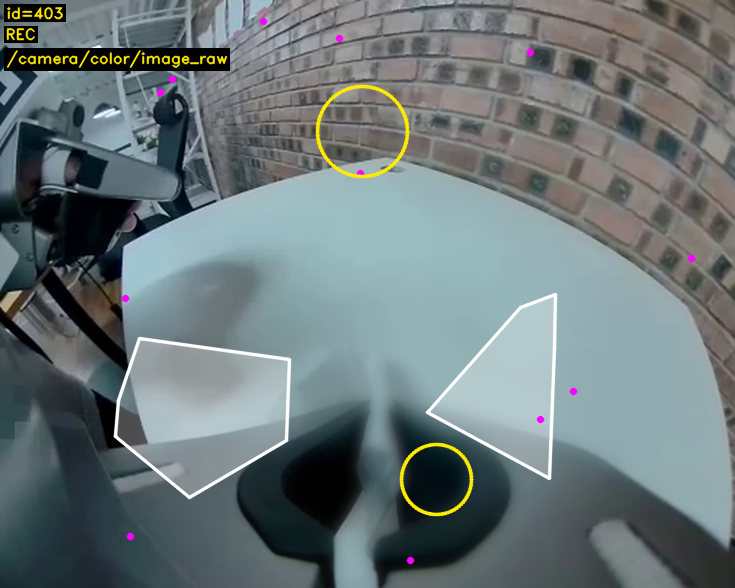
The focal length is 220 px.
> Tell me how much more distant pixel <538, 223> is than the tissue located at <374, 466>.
Close to 20.9 cm.
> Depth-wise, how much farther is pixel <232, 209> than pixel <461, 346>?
Around 14.3 cm, I think.
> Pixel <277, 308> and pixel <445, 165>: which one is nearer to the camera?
The closer one is pixel <277, 308>.
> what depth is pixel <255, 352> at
Approximately 13.4 cm.
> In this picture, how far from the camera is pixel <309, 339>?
Maybe 14.3 cm.
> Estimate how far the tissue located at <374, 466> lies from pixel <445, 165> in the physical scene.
Looks like 56.5 cm.
